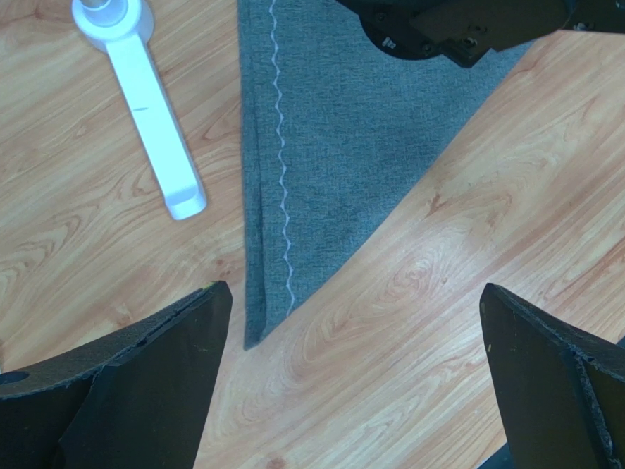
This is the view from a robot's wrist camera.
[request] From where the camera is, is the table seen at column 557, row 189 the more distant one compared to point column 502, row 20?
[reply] Yes
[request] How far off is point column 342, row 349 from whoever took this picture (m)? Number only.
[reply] 0.395
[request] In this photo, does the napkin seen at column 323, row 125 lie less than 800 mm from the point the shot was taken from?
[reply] Yes
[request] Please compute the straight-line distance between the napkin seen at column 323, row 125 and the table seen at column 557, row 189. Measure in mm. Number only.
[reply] 222
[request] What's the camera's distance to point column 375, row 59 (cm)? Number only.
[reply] 41.1
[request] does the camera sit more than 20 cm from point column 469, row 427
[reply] Yes
